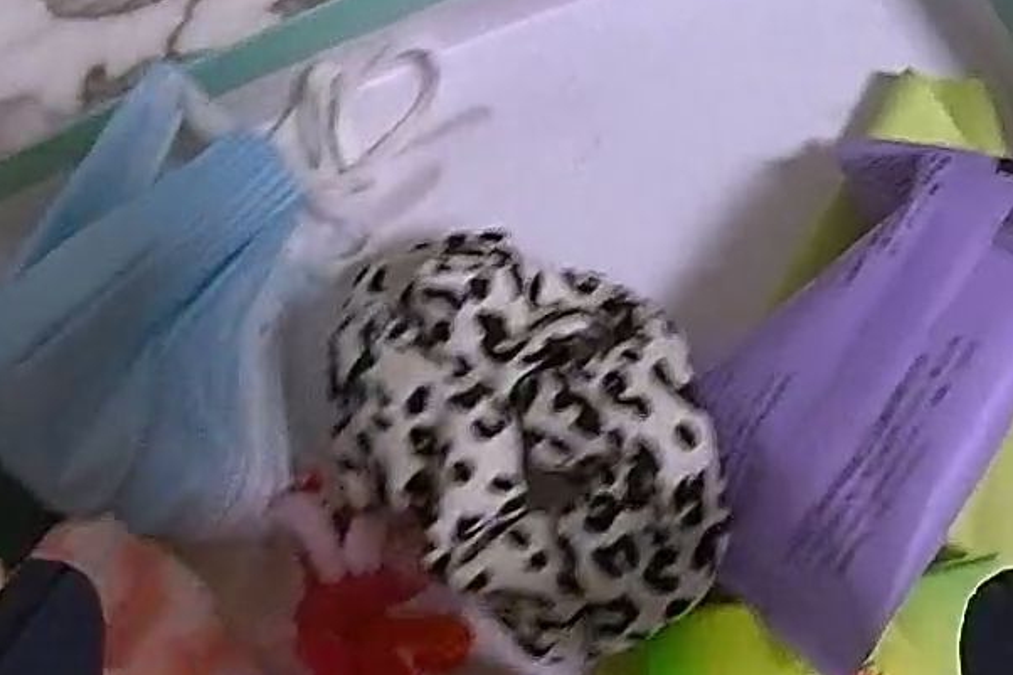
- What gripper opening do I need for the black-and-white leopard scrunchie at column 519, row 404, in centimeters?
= 5.4
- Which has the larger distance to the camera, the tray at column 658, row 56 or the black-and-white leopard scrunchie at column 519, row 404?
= tray
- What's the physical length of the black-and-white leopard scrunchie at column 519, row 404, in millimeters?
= 81
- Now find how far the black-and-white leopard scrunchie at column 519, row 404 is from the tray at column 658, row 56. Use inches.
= 4.0
